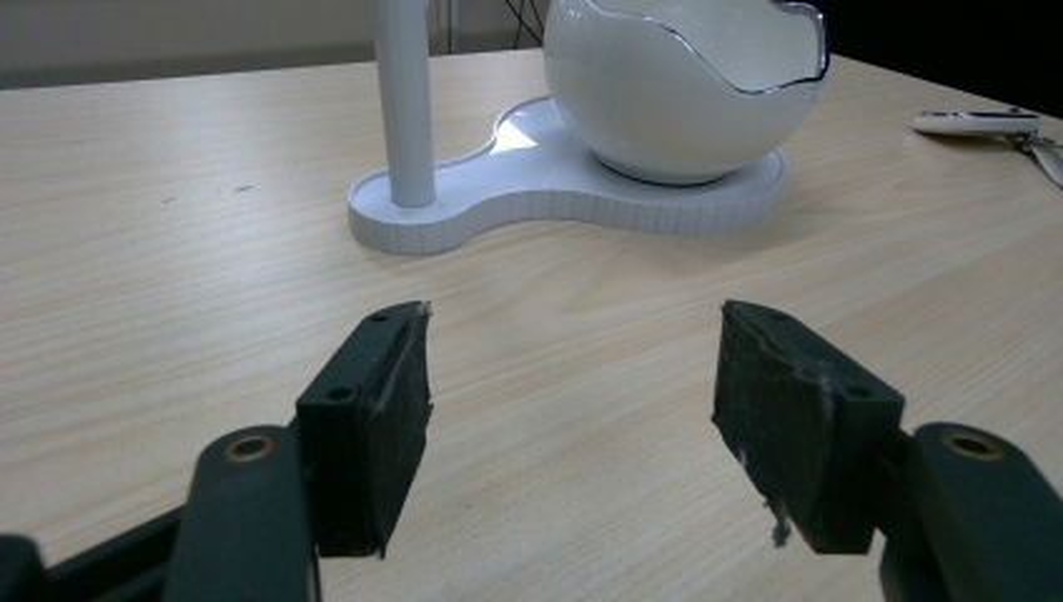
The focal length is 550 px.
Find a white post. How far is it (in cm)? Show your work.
Location: (399, 38)
Edge pixels: (382, 104), (430, 102)
Apparent span = √((430 - 382)² + (104 - 102)²) = 48 px
Real span ≈ 1.9 cm
Depth = focal length × real span / apparent span = 550 × 1.9 / 48 = 21.8 cm
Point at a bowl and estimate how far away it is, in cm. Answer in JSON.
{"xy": [685, 79], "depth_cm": 21.5}
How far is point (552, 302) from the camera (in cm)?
21.7
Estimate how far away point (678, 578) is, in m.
0.134
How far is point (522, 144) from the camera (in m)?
0.303
